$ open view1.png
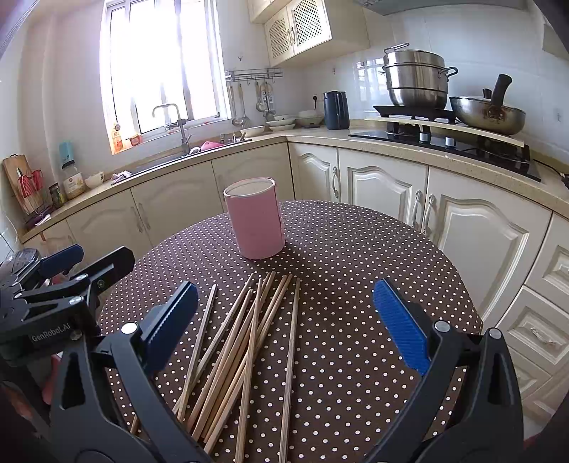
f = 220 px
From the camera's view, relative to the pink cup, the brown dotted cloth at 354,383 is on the right.
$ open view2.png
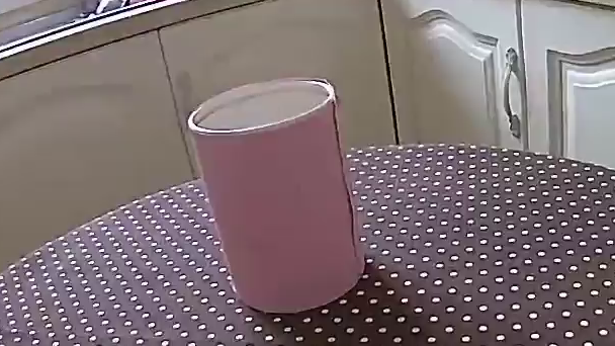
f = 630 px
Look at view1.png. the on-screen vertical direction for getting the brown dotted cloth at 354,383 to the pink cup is up
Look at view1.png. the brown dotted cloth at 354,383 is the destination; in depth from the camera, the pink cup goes closer
